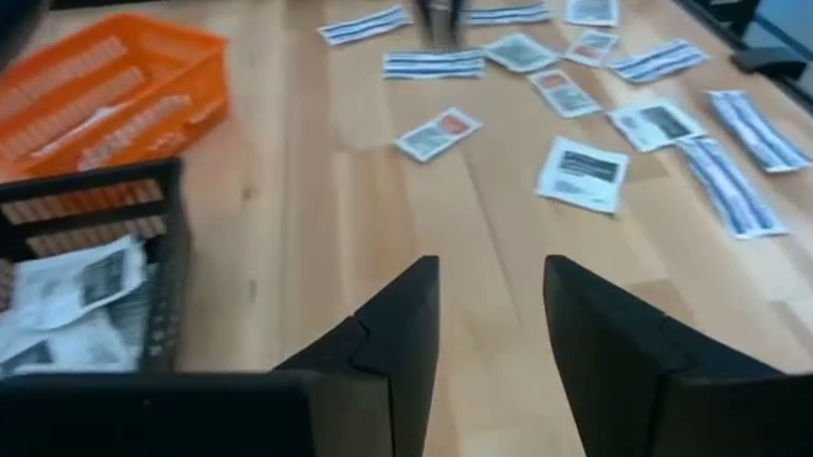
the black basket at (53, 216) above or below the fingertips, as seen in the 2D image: above
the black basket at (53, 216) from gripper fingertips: 11 inches
